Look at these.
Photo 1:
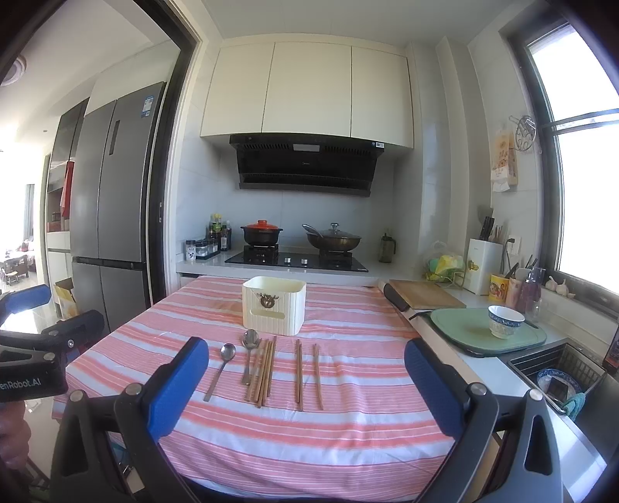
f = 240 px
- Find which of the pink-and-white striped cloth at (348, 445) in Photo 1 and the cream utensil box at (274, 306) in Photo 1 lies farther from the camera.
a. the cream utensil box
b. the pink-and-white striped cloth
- a.
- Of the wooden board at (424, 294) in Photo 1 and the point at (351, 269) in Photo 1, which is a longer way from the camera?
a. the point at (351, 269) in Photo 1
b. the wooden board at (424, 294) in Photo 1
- a.
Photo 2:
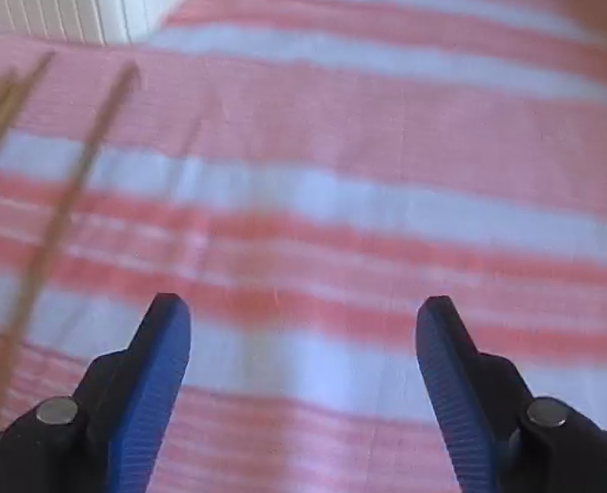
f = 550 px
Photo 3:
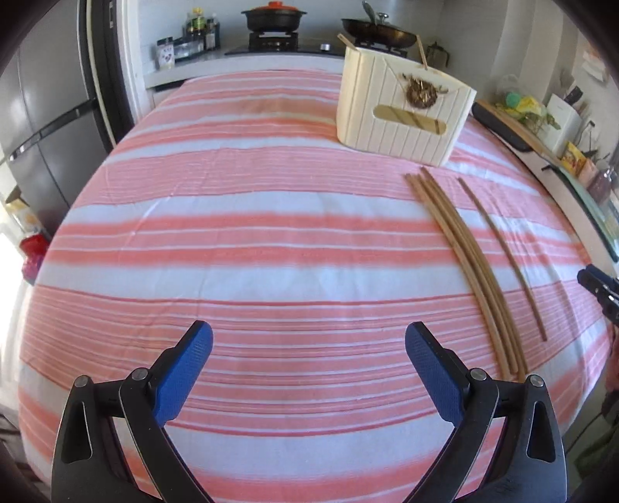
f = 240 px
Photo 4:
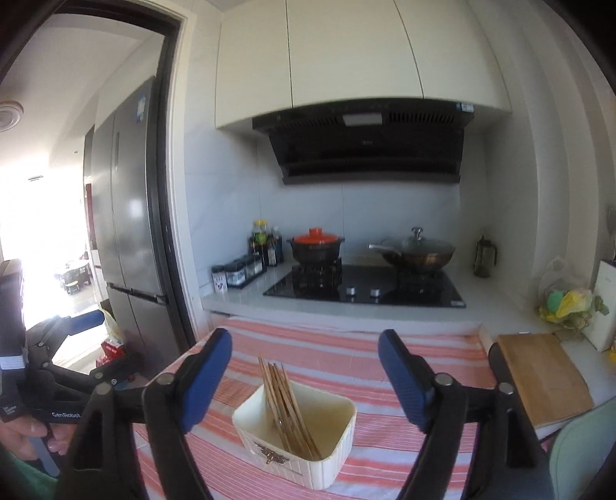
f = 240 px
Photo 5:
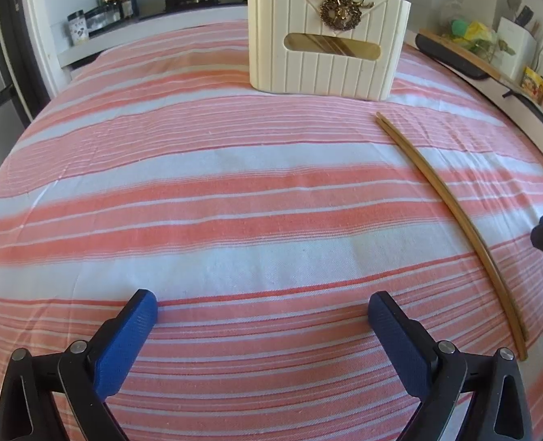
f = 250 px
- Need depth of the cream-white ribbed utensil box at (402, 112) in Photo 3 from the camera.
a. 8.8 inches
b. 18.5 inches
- a.
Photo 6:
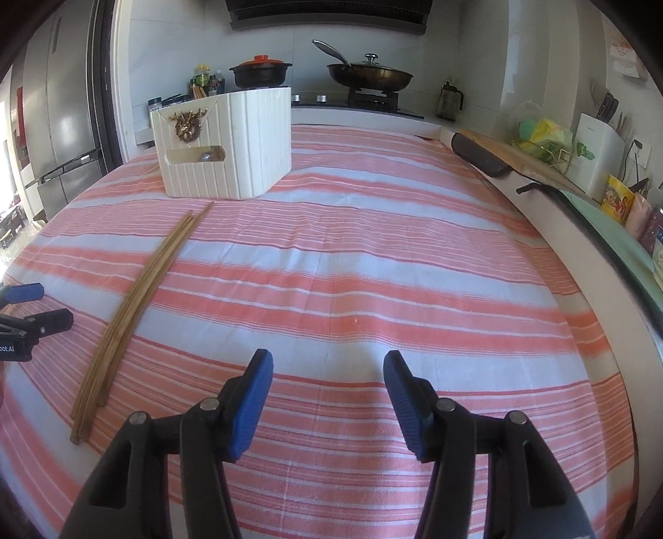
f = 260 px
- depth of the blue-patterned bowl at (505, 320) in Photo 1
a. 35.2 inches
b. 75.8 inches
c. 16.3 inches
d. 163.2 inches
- c.
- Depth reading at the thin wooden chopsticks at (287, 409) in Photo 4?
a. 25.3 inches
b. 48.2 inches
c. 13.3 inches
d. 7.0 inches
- c.
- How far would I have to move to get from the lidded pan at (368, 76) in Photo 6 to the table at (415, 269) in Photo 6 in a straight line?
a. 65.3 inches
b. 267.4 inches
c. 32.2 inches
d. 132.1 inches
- c.
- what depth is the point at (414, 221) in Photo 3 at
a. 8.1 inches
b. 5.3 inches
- a.
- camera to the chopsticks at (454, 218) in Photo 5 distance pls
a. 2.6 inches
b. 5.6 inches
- b.
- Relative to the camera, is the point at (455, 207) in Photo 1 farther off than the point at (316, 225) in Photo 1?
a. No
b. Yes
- a.
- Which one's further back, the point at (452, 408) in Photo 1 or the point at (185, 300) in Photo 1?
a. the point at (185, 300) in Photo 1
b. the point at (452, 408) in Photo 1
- a.
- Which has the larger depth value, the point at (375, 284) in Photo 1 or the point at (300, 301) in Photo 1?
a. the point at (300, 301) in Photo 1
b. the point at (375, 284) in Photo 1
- b.
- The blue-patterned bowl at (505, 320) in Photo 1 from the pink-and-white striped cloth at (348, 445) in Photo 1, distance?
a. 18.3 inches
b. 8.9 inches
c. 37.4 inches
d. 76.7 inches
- a.
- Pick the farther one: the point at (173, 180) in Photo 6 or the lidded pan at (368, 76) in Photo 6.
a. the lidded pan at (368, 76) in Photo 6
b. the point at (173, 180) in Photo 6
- a.
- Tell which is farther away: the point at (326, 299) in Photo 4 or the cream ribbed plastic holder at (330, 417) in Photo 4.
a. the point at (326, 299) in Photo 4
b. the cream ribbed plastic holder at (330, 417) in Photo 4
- a.
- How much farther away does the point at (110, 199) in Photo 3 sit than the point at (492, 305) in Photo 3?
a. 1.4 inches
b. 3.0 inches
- a.
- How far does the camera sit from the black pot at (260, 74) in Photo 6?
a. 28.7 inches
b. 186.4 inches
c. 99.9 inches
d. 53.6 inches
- a.
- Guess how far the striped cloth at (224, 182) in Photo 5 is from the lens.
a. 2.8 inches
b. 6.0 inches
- b.
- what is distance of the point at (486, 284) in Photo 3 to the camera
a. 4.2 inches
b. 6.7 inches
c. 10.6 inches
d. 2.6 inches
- b.
